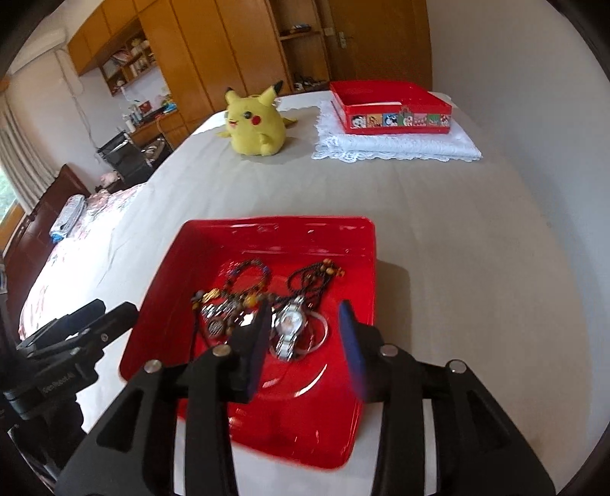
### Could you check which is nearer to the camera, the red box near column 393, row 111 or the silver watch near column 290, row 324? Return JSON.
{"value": "silver watch"}

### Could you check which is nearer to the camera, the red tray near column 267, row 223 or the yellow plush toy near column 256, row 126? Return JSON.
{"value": "red tray"}

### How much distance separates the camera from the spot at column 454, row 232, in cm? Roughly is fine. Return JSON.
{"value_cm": 28}

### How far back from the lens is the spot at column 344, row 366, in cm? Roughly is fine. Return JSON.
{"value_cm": 21}

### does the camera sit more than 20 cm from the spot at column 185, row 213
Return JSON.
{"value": true}

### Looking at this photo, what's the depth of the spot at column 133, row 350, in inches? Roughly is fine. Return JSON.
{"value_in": 8}

